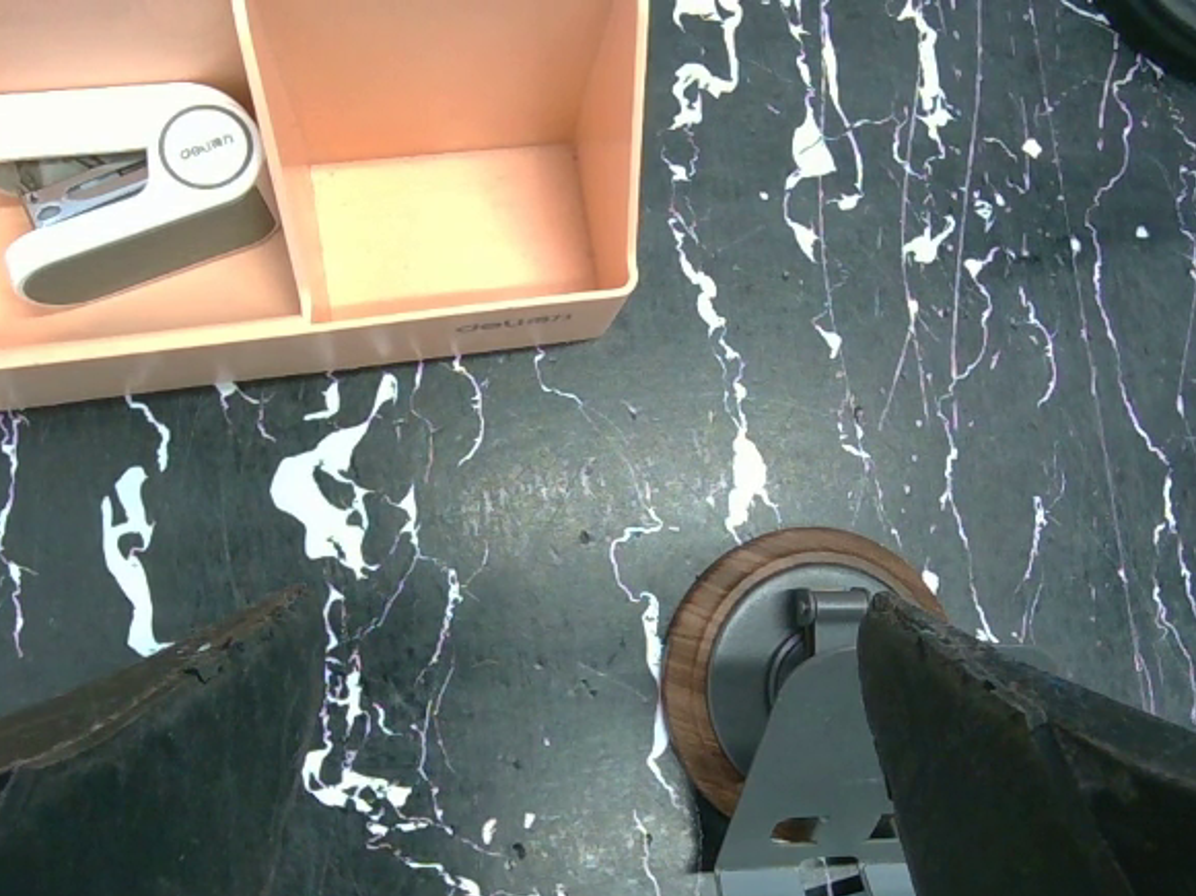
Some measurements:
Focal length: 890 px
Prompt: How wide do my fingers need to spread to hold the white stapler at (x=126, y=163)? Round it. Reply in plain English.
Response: Roughly 6 centimetres.

